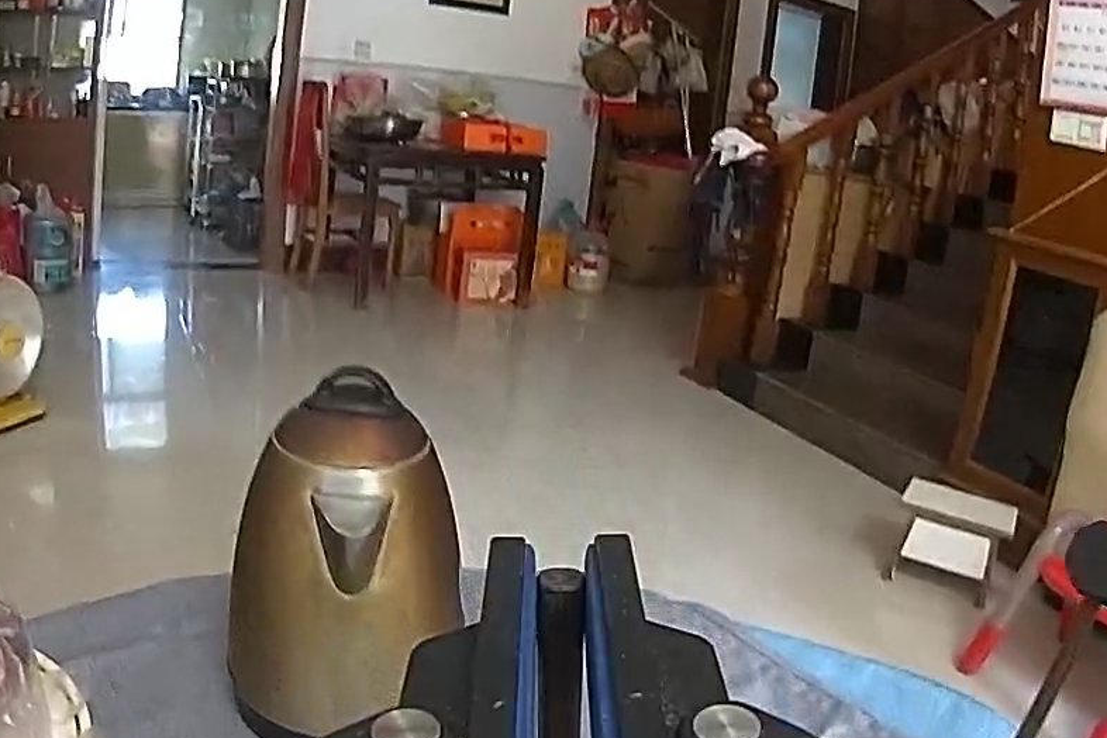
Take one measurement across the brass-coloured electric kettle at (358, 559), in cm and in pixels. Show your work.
Actual size ≈ 13.3 cm
Edges: (234, 559), (458, 559)
Size in pixels = 458 - 234 = 224 px
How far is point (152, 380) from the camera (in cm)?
267.2
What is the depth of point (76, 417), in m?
2.29
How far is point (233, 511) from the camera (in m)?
1.95
